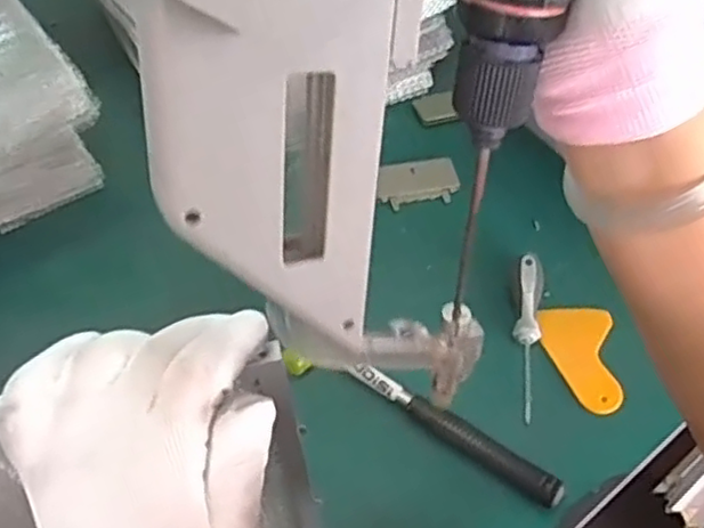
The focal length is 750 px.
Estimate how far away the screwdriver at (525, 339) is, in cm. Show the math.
Edges: (537, 257), (524, 423)
Real size across the line of sight ≈ 14.3 cm
Apparent size = √((537 - 524)² + (423 - 257)²) = 167 px
Distance = focal length · real size / apparent size = 750 · 14.3 / 167 = 64.2 cm
